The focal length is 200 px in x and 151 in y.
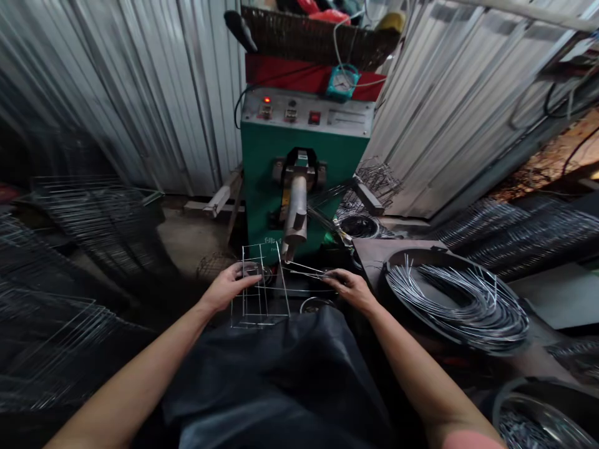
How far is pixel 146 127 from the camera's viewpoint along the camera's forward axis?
1067 mm

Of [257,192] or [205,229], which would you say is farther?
[205,229]

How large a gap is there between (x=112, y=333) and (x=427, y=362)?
2.571 ft

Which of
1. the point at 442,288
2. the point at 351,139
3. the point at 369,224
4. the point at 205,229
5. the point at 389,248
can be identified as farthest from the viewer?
the point at 205,229

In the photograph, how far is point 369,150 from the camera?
118.5 centimetres

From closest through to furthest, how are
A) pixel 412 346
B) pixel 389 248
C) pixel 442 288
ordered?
1. pixel 412 346
2. pixel 442 288
3. pixel 389 248

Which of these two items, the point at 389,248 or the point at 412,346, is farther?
the point at 389,248

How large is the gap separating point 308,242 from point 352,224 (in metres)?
0.427

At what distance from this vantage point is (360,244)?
2.823 ft

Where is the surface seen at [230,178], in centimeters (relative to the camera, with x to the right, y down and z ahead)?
(-21.0, -18.4, 60.3)

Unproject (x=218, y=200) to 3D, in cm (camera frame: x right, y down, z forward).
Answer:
(-20.5, -8.1, 49.9)

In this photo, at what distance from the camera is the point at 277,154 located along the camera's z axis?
567mm

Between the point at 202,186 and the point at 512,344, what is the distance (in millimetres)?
1689

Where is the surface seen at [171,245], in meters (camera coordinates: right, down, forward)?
(-0.778, 0.172, 1.189)

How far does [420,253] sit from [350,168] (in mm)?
505

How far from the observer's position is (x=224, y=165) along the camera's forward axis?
124.0 cm

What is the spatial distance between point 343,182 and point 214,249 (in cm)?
96.8

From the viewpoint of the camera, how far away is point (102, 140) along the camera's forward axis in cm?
111.9

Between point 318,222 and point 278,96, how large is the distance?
525 millimetres

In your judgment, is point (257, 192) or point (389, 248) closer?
point (257, 192)

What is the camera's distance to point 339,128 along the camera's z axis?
1.766 ft

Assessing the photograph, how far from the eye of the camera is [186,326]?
0.974ft

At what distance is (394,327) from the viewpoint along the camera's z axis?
1.083 ft
